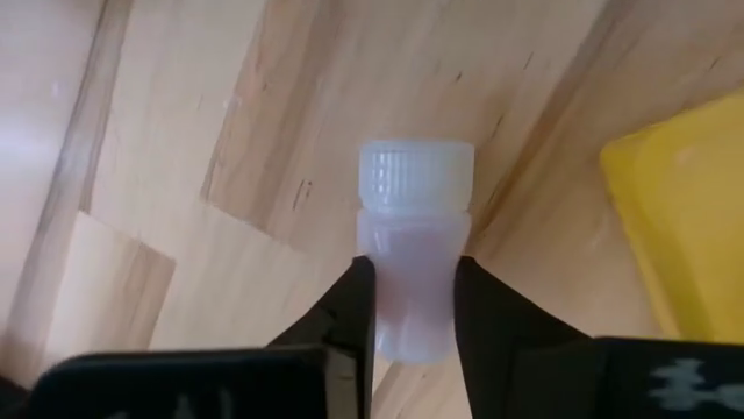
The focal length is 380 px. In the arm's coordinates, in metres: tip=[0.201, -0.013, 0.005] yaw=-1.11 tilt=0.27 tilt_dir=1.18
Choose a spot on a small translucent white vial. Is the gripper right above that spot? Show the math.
Small translucent white vial: pixel (414, 251)
Spot straight below the gripper: (409, 278)
Gap right in the image ≈ 0.002 m
Gap up in the image ≈ 0.008 m
Image right, in the arm's axes = (cos(yaw), sin(yaw)) = (cos(-1.11), sin(-1.11)) = (0.445, -0.896)
Image up, in the arm's axes = (-sin(yaw), cos(yaw)) = (0.896, 0.445)
Move = gap right · image right + gap up · image up = 0.002 · (0.445, -0.896) + 0.008 · (0.896, 0.445) = (0.008, 0.002) m
Target = tip + move = (0.201, -0.013) + (0.008, 0.002) = (0.209, -0.011) m
Distance to move = √(0.008² + 0.002²) = 0.008 m
Lined up (within 0.02 m)? 0.008 < 0.02, so yes
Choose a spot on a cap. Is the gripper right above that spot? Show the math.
Cap: pixel (416, 176)
Spot straight below the gripper: (409, 278)
Gap right in the image ≈ 0.002 m
Gap up in the image ≈ 0.029 m
Image right, in the arm's axes = (cos(yaw), sin(yaw)) = (cos(-1.11), sin(-1.11)) = (0.445, -0.896)
Image up, in the arm's axes = (-sin(yaw), cos(yaw)) = (0.896, 0.445)
Move = gap right · image right + gap up · image up = 0.002 · (0.445, -0.896) + 0.029 · (0.896, 0.445) = (0.027, 0.011) m
Target = tip + move = (0.201, -0.013) + (0.027, 0.011) = (0.228, -0.002) m
Distance to move = √(0.027² + 0.011²) = 0.029 m
Lined up (within 0.02 m)? 0.029 ≥ 0.02, so no
